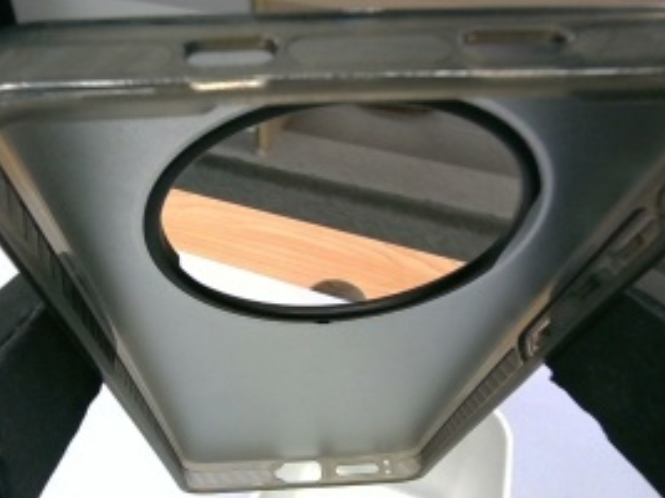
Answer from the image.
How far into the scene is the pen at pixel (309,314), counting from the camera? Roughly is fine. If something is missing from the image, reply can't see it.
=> can't see it
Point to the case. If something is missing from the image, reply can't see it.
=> (349,250)
